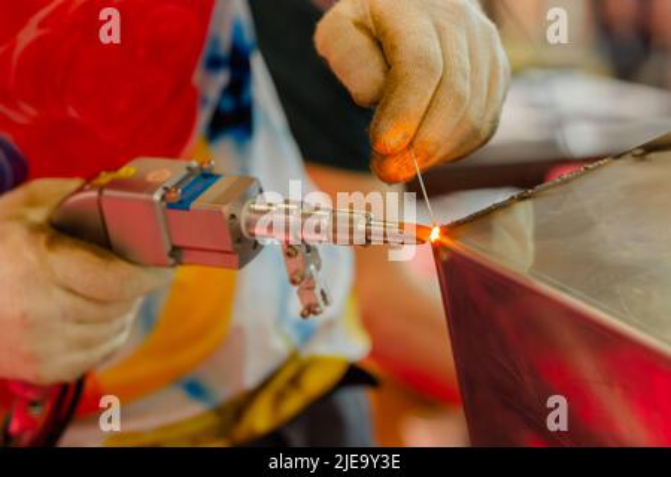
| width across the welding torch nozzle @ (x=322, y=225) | 0.023m |
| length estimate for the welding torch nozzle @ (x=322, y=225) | 0.110m |
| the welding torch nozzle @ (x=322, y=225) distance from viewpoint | 0.760m |
